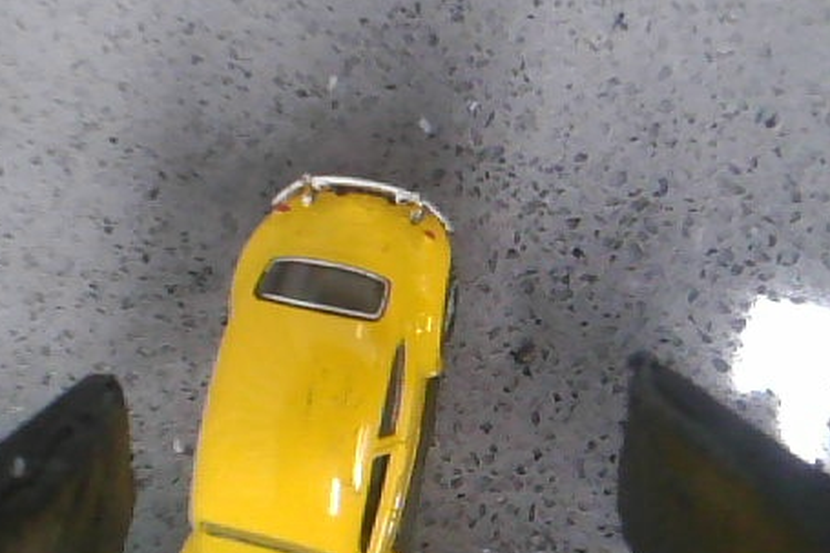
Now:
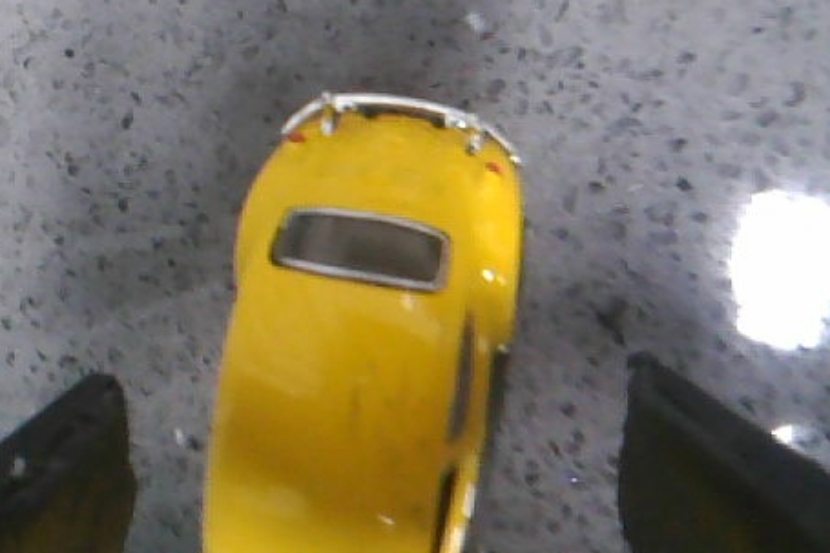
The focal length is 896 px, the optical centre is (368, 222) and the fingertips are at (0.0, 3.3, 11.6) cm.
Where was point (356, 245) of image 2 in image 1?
[321, 285]
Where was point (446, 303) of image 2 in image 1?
[384, 329]
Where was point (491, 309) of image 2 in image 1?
[421, 338]
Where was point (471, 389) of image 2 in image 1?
[402, 398]
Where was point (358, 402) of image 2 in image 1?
[312, 402]
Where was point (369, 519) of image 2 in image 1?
[317, 492]
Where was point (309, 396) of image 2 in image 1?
[275, 397]
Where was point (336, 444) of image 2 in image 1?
[294, 434]
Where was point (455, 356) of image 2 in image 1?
[388, 369]
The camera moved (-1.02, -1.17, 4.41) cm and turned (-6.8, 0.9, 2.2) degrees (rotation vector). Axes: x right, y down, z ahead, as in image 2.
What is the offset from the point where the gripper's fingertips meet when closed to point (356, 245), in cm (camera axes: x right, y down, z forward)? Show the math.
In image 1: (321, 285)
Lens distortion: small
Without the rotation = (321, 285) rotated by (6.8, -0.9, -2.2) degrees = (307, 181)
Parallax in y = 181 - 245 = -64 px
Pixels from centre = 181 - 222 = -41 px
Depth = (focal length * move down - pixels from centre * move ahead) / parallax = (896 * (-1.17) - (-41) * 4.41) / (-64) = (-1048.32 - (-180.81)) / (-64) = -867.51 / (-64) = 13.6 cm
Right of the camera = (x - centre x) * depth / focal length = (356 - 368) * 13.6 / 896 = -0.2 cm
Down from the camera = (y - centre y) * depth / focal length = (245 - 222) * 13.6 / 896 = 0.3 cm
Offset = (right, down, depth) - fingertips = (-0.2, 0.3, 13.6) - (0.0, 3.3, 11.6) = (-0.2, -3.0, 2.0) cm
Is that point where the fingertips would close? no
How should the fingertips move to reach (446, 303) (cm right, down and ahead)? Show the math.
In image 1: (384, 329)
Lens distortion: small
Without the rotation = (384, 329) rotated by (6.8, -0.9, -2.2) degrees = (372, 222)
Parallax in y = 222 - 303 = -81 px
Pixels from centre = 222 - 222 = 0 px
Depth = (focal length * move down - pixels from centre * move ahead) / parallax = (896 * (-1.17) - 0 * 4.41) / (-81) = (-1048.32 - 0) / (-81) = -1048.32 / (-81) = 12.9 cm
Right of the camera = (x - centre x) * depth / focal length = (446 - 368) * 12.9 / 896 = 1.1 cm
Down from the camera = (y - centre y) * depth / focal length = (303 - 222) * 12.9 / 896 = 1.2 cm
Offset = (right, down, depth) - fingertips = (1.1, 1.2, 12.9) - (0.0, 3.3, 11.6) = (1.1, -2.1, 1.3) cm
Is that point where the fingertips would close? no
